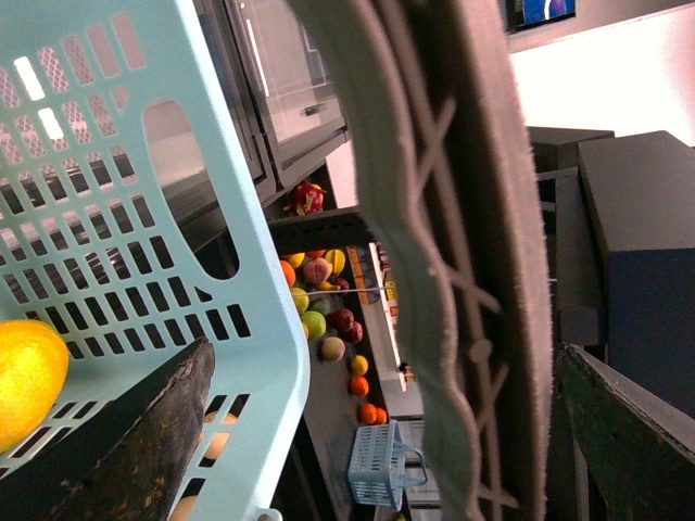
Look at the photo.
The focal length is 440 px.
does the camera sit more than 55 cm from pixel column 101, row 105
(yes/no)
No
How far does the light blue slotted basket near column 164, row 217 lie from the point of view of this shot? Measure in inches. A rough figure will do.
10 in
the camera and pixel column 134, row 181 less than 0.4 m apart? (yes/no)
Yes
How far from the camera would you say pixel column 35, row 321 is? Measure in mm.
269 mm
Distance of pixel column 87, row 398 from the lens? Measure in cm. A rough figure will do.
28 cm
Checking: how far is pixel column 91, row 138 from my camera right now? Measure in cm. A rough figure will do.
25 cm
